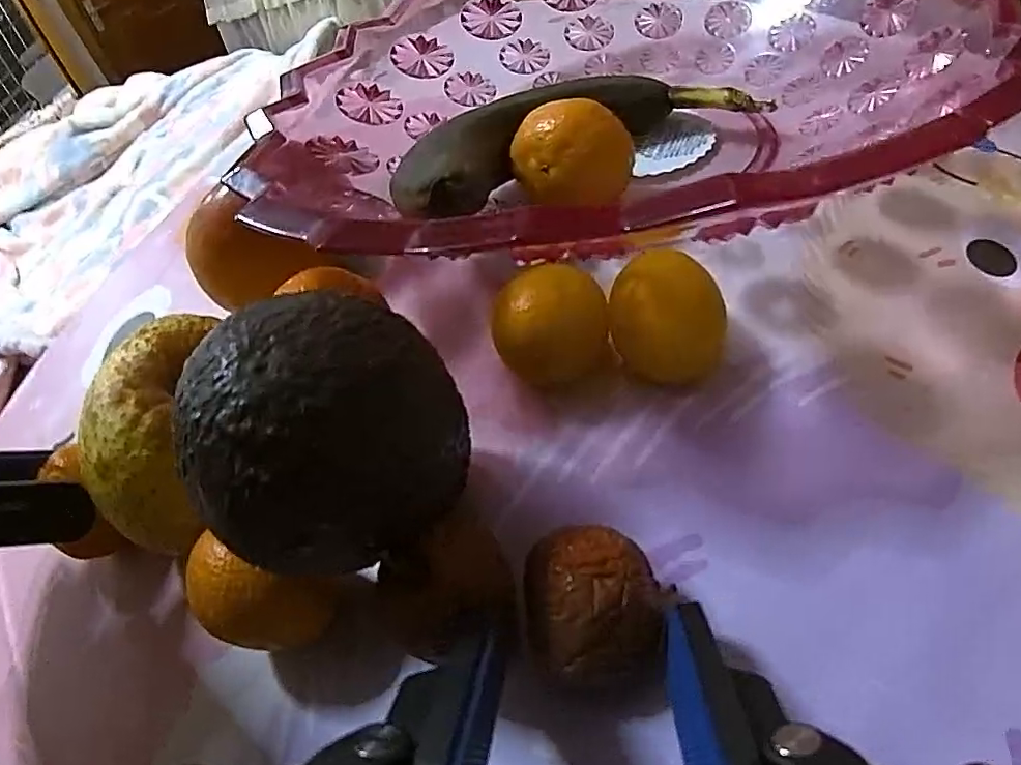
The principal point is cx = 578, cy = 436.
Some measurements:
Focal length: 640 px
In the camera's frame, with x right, y down, z forward, what is the (x, y, z) position of the blackened banana in cm?

(-3.3, -8.6, 16.5)

Determine the vector, in cm, from the camera's origin to the dark avocado, with components along x right, y down, z forward.

(-4.1, -0.3, 9.4)

